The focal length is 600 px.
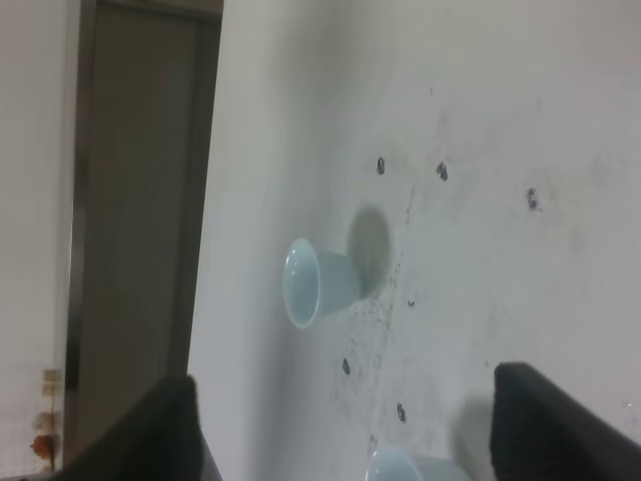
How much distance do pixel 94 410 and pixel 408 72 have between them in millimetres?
1107

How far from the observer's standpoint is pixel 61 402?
118.9 centimetres

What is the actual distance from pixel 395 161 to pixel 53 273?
90.1cm

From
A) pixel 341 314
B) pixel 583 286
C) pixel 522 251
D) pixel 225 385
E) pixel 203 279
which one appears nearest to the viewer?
pixel 583 286

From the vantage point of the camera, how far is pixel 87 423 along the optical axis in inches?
48.78

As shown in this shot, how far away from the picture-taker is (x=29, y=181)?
40.06 inches

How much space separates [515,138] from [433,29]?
9.7 cm

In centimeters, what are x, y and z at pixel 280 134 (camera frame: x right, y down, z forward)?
(-3.6, -9.9, 55.1)

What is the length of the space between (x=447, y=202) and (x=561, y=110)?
83 millimetres

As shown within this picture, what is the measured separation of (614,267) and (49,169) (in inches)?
38.71

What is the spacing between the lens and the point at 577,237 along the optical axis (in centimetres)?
25.0

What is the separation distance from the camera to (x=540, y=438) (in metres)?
0.10

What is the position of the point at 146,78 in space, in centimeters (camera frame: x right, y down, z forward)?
(-30.6, -29.1, 107.7)

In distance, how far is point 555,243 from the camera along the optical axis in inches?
10.23

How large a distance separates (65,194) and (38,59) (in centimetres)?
22.6

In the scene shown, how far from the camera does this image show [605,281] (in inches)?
9.34

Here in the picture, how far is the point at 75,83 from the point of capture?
1010mm

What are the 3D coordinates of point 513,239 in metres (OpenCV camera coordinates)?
(0.090, -0.002, 0.282)

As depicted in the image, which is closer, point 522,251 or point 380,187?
point 522,251

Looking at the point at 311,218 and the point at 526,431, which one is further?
the point at 311,218

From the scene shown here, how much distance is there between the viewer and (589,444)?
8.7cm

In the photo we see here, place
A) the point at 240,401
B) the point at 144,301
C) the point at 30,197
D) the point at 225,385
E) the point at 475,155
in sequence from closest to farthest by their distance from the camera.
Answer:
the point at 475,155
the point at 240,401
the point at 225,385
the point at 30,197
the point at 144,301
